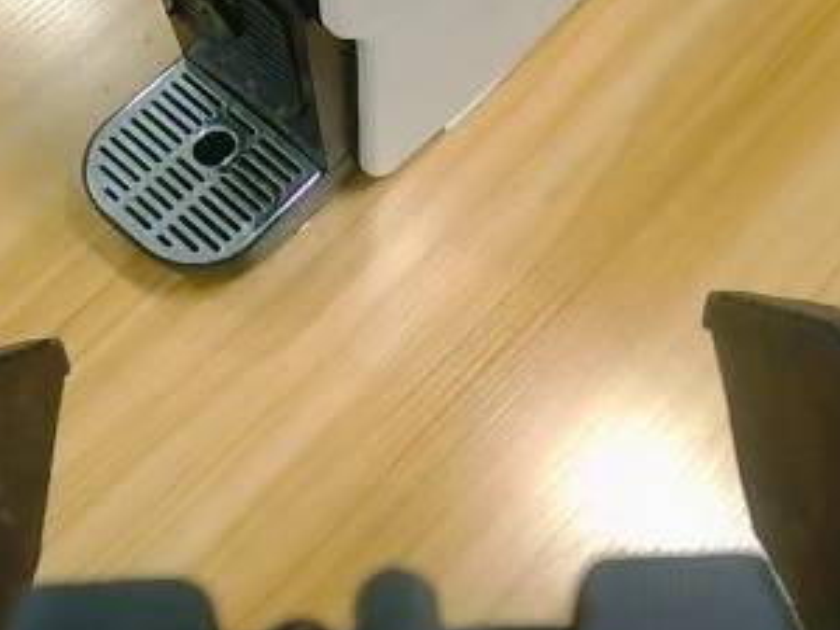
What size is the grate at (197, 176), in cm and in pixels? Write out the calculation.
True size ≈ 8.2 cm
Endpoints: (121, 112), (266, 235)
Apparent size = √((266 − 121)² + (235 − 112)²) = 190 px
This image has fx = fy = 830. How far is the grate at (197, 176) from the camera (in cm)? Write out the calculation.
Distance from the camera = focal length × true size ÷ apparent size = 830 × 8.2 ÷ 190 = 35.8 cm
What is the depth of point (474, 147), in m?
0.375
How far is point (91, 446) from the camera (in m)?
0.333
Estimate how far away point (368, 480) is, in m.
0.332
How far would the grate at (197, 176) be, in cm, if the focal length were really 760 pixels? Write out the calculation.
Distance from the camera = focal length × true size ÷ apparent size = 760 × 8.2 ÷ 190 = 32.8 cm
